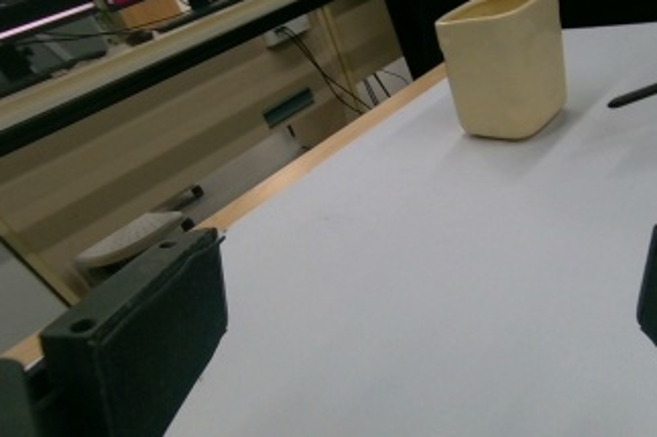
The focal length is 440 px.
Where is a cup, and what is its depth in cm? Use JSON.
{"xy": [501, 31], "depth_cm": 33.3}
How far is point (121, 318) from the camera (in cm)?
6.3
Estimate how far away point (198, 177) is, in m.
1.452
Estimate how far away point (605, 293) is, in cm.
23.3
